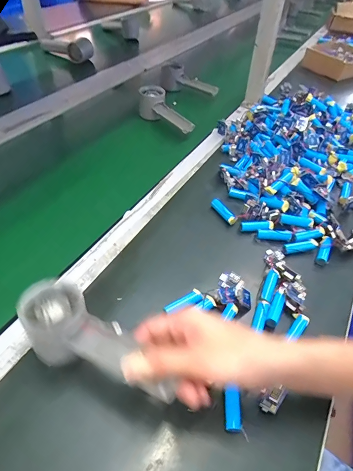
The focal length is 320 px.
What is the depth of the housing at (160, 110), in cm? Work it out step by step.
Edges: (144, 86), (185, 134)
Real size ≈ 13.7 cm
Size in the image = √((185 - 144)² + (134 - 86)²) = 63 px
Depth = focal length × real size / size in the image = 320 × 13.7 / 63 = 69.6 cm
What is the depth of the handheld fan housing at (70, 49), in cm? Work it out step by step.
Edges: (43, 50), (93, 48)
Real size ≈ 14.3 cm
Size in the image = √((93 - 43)² + (50 - 48)²) = 50 px
Depth = focal length × real size / size in the image = 320 × 14.3 / 50 = 91.5 cm
